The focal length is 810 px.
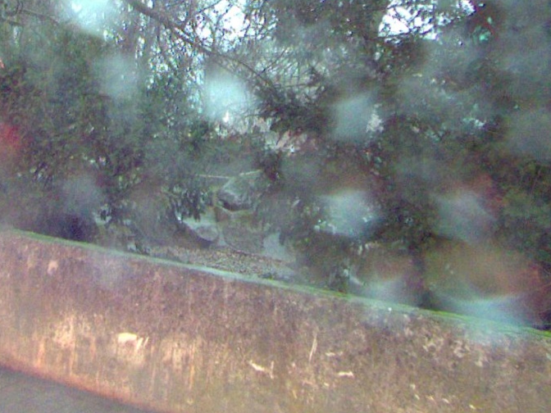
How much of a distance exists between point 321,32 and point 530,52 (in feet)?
5.11

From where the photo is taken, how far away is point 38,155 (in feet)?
19.4

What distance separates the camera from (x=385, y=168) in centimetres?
625

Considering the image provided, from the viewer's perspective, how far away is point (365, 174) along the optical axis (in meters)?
5.91

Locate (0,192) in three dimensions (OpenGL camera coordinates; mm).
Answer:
(-2127, 98, -6041)

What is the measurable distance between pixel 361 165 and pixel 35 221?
2436mm

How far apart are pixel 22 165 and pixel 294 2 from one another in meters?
2.34

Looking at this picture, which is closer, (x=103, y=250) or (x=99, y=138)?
(x=99, y=138)

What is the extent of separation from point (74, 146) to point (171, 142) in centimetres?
77

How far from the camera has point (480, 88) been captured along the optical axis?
572cm

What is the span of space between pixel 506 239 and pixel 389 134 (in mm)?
1057

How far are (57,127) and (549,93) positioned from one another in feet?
11.1

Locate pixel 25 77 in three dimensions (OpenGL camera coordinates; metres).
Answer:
(-1.96, 0.98, -6.10)

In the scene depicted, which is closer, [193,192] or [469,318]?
[469,318]

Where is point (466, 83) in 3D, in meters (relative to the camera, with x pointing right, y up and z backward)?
(1.51, 0.98, -6.96)

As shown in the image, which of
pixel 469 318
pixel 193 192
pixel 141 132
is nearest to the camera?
pixel 469 318

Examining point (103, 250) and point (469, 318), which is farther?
point (103, 250)

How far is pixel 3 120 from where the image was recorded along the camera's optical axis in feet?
19.4

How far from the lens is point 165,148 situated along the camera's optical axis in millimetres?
6076

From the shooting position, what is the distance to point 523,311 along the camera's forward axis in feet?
19.0

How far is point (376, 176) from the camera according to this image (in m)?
5.95

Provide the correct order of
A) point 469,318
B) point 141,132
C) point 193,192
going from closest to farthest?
point 469,318
point 141,132
point 193,192

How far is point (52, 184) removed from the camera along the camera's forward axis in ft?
20.8
